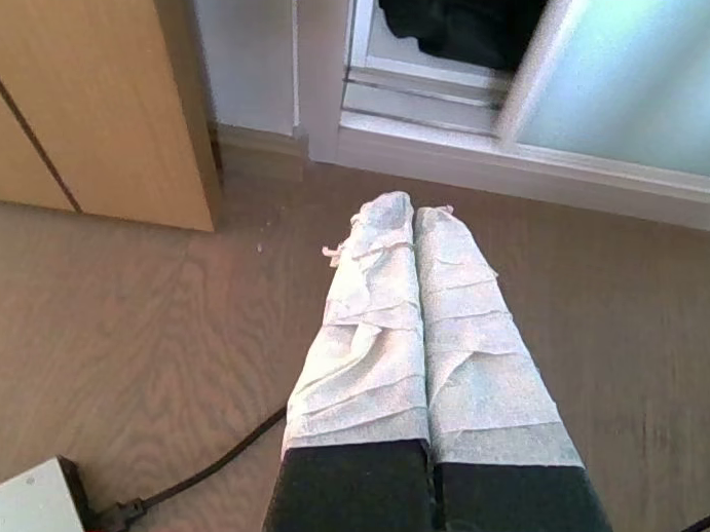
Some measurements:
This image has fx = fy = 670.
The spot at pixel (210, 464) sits 66 cm from the camera.
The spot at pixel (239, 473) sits 66 cm from the camera.
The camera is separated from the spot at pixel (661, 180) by 75 cm.
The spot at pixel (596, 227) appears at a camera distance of 80 cm.
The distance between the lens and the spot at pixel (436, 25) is 72 cm.
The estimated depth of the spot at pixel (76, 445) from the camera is 65 cm.
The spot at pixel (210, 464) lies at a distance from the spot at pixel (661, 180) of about 58 cm.
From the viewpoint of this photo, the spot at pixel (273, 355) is 71 cm away.
